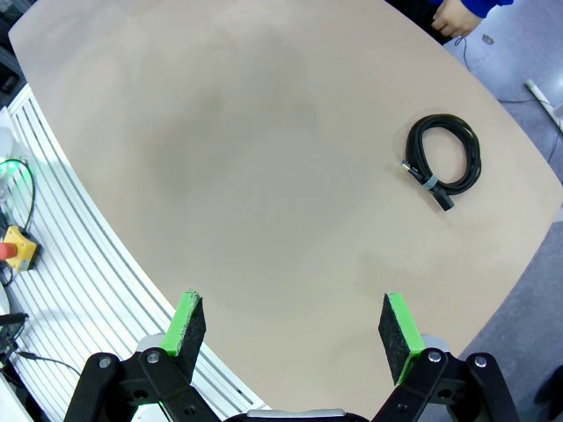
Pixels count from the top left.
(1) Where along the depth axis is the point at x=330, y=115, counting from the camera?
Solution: 17.1 in.
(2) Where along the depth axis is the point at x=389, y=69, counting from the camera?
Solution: 17.4 in.
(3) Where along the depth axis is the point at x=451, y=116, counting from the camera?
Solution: 16.1 in.
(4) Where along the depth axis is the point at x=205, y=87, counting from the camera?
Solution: 17.6 in.
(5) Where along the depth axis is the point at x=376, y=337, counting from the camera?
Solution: 15.6 in.
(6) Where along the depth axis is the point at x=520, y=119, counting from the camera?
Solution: 53.1 in.
